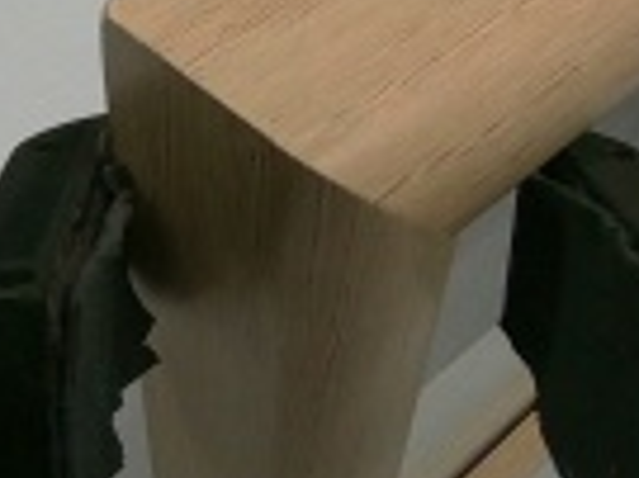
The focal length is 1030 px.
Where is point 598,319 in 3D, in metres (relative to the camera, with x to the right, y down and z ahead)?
(0.021, 0.006, 0.080)

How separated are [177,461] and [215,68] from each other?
5.8 centimetres

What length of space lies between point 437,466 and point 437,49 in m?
0.08

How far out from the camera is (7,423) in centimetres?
7.1

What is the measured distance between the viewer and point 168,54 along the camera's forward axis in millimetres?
76

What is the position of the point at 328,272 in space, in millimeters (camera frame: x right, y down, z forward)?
(1, 2, 77)

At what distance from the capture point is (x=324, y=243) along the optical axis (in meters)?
0.07

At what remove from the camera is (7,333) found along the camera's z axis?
0.225 ft

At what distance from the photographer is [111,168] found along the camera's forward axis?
91 millimetres

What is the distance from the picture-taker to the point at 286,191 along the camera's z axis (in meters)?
0.07

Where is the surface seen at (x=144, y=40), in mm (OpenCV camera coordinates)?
(-13, -15, 77)

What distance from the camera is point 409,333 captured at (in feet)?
0.28

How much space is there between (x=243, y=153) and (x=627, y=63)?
3.5cm

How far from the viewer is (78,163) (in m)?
0.09

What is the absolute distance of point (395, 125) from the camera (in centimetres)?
7.4
